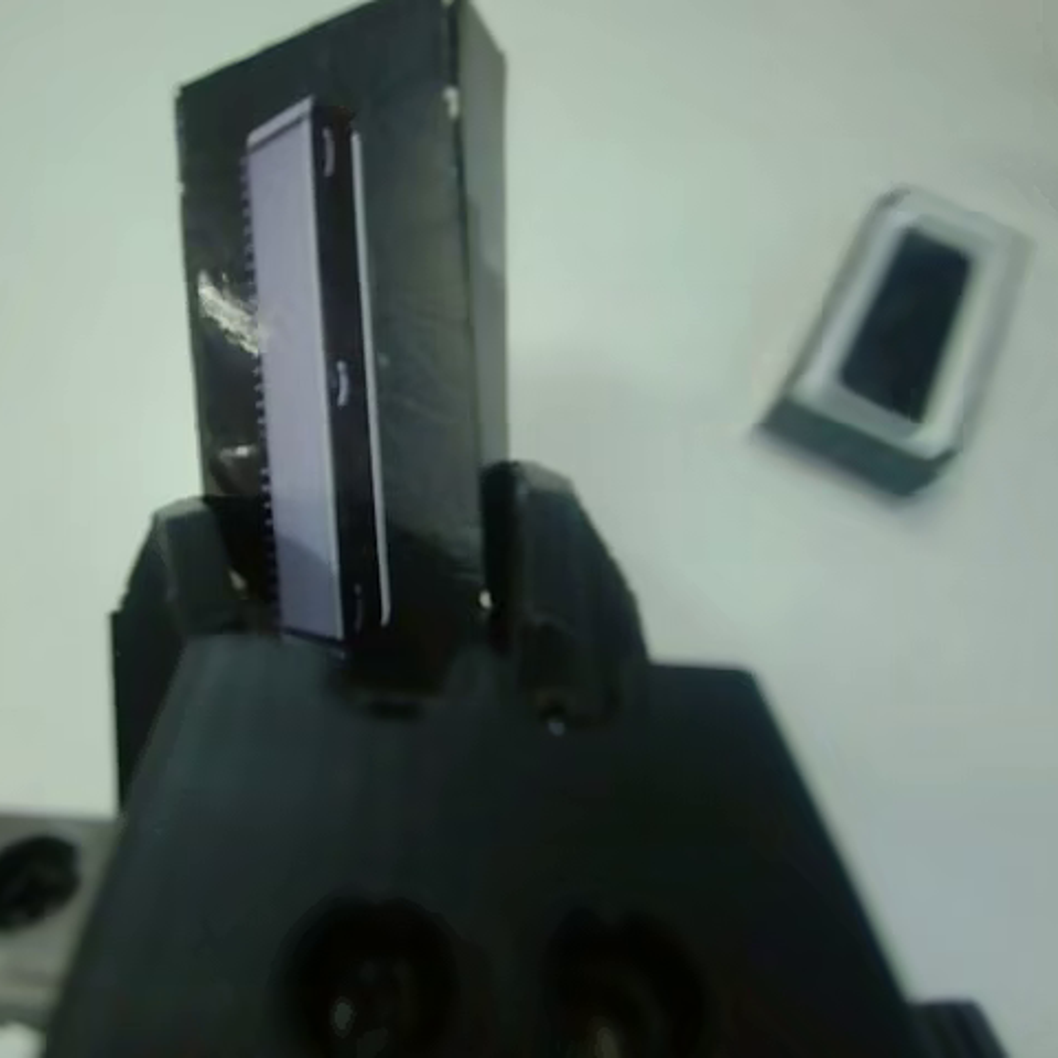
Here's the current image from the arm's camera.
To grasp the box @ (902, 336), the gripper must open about 5.3 centimeters.
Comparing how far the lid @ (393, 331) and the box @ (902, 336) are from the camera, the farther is the box.
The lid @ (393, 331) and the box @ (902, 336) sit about 18.9 centimeters from each other.
